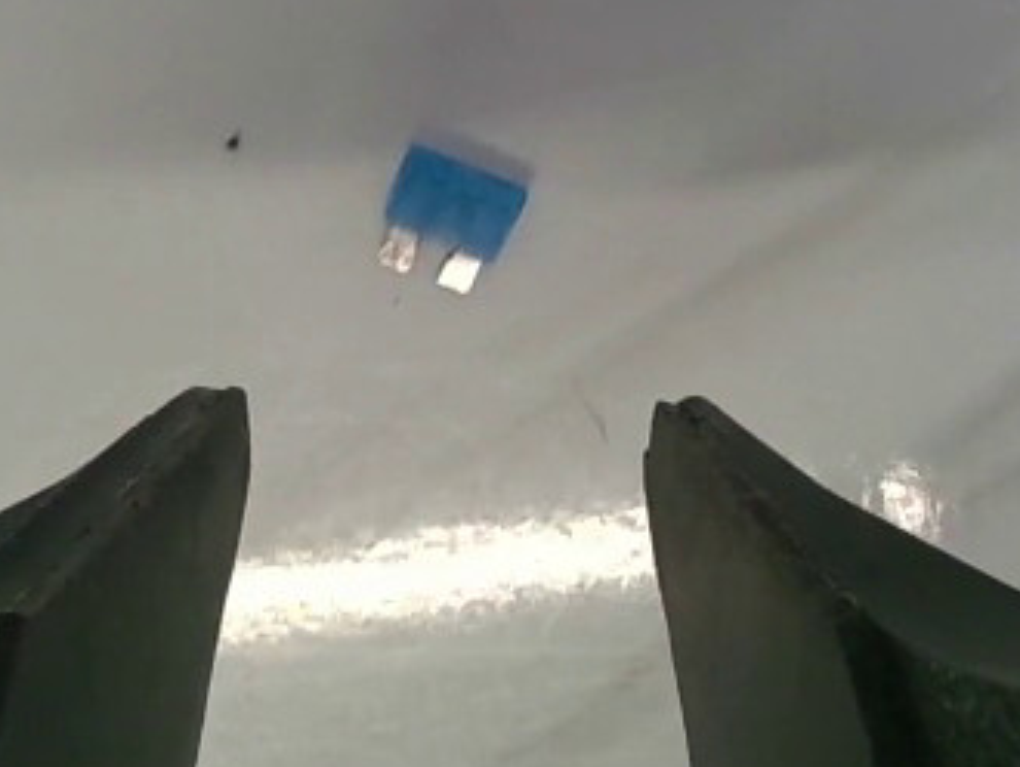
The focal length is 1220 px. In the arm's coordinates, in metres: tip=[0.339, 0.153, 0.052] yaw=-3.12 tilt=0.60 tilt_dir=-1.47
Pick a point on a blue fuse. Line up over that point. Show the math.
Blue fuse: pixel (455, 205)
Going straight down, the gripper lands at: (448, 316)
Error right in the image ≈ 0.002 m
Error up in the image ≈ 0.018 m
Image right, in the arm's axes = (cos(yaw), sin(yaw)) = (cos(-3.12), sin(-3.12)) = (-1.000, -0.022)
Image up, in the arm's axes = (-sin(yaw), cos(yaw)) = (0.022, -1.000)
Move = error right × image right + error up × image up = 0.002 × (-1.000, -0.022) + 0.018 × (0.022, -1.000) = (-0.002, -0.018) m
Goal = tip + move = (0.339, 0.153) + (-0.002, -0.018) = (0.337, 0.135) m
Distance to move = √((-0.002)² + (-0.018)²) = 0.018 m
Lined up to begin with (within 0.02 m)? 0.018 < 0.02, so yes
